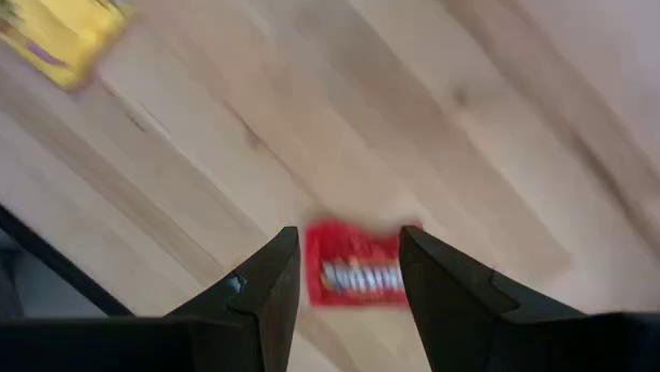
Need depth of the red packet at (353, 268) from the camera. (Unit: centimetres)
Answer: 21.9
Between pixel (242, 186) and pixel (517, 337), which is nearer the lens?
Answer: pixel (517, 337)
From pixel (133, 292), how far is pixel (371, 159)? (Unit: centimetres)
Answer: 21.6
farther from camera: pixel (518, 131) than pixel (133, 292)? True or false?
Answer: false
Guess how far pixel (371, 159) is from the lens. (Unit: centimetres)
Answer: 20.9
Estimate the camera's range to pixel (86, 176). (Unit: centimetres)
Answer: 24.4
What's the range from the camera to pixel (528, 118)? (Unit: centimetres)
Answer: 18.8
Give the 3D distance separating the red packet at (353, 268) and pixel (517, 337). (Unit: centimetres)
Answer: 16.6
